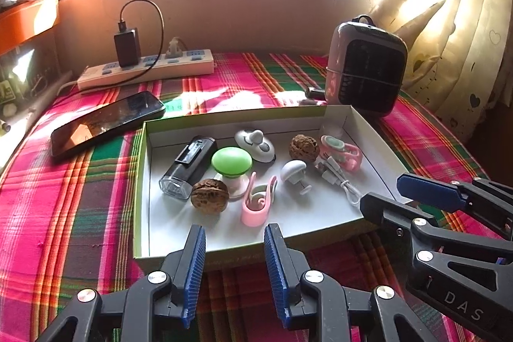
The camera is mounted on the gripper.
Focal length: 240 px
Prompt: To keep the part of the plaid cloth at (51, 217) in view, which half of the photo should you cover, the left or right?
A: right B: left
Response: A

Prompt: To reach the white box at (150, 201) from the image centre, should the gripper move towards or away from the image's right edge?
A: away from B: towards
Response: A

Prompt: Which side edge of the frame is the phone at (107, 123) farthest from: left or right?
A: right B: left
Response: A

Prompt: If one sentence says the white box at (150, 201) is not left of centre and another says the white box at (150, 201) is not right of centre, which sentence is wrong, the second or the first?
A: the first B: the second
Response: A

